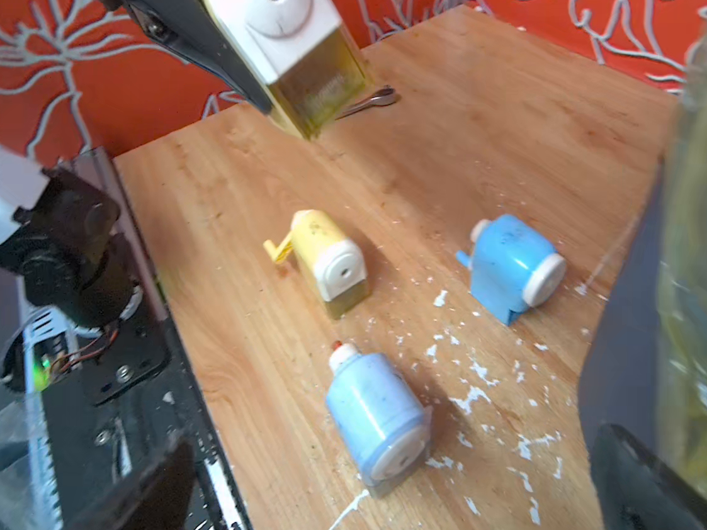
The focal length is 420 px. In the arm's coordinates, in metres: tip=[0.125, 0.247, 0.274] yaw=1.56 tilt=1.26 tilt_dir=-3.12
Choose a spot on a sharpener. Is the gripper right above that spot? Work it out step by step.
Sharpener: at (270, 6)
Where the gripper would land: below the image
Offset right in the image ≈ -0.050 m
Offset up in the image ≈ 0.146 m
Image right, in the arm's axes = (cos(yaw), sin(yaw)) = (cos(1.56), sin(1.56)) = (0.011, 1.000)
Image up, in the arm's axes = (-sin(yaw), cos(yaw)) = (-1.000, 0.011)
Move = offset right * image right + offset up * image up = -0.050 * (0.011, 1.000) + 0.146 * (-1.000, 0.011) = (-0.147, -0.048) m
Target = tip + move = (0.125, 0.247) + (-0.147, -0.048) = (-0.022, 0.199) m
Distance to move = sqrt((-0.147)^2 + (-0.048)^2) = 0.155 m
Lined up (within 0.02 m)? 0.155 >= 0.02, so no
